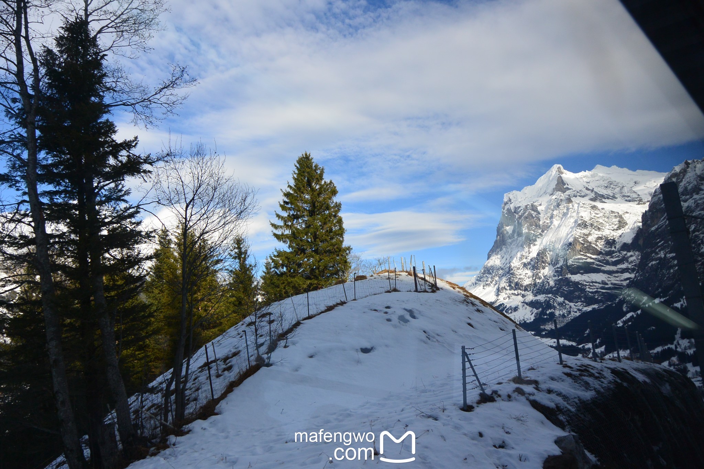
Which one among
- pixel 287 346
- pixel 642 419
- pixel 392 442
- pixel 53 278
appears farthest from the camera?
pixel 287 346

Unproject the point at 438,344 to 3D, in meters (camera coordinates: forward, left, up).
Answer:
(16.81, -4.10, -5.25)

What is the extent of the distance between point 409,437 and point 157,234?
9.11 m

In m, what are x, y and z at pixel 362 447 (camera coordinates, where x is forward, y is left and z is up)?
(6.86, -0.20, -4.13)

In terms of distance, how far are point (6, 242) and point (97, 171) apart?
2.79 meters

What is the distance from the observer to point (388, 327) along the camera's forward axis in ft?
57.0

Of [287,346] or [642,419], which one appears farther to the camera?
[287,346]

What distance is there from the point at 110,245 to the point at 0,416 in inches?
220

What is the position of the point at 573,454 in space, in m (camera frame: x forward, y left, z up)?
(6.29, -3.94, -3.91)

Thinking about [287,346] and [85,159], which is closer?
[85,159]

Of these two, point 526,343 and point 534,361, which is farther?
point 526,343

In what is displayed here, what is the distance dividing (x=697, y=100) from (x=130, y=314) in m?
13.2

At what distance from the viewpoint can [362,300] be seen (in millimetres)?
21172

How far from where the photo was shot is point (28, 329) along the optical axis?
10.1 meters

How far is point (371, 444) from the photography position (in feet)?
22.7

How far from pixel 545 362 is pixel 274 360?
10.3 meters

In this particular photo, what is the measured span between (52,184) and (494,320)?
80.3 feet

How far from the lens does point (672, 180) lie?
7.41 meters

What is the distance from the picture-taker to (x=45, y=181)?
33.1 feet

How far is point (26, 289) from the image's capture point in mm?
9961

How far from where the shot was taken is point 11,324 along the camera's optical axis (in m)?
9.71

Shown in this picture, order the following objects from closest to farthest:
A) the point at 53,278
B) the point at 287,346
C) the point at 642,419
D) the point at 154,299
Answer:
the point at 642,419 → the point at 53,278 → the point at 287,346 → the point at 154,299

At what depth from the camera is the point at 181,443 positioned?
852cm
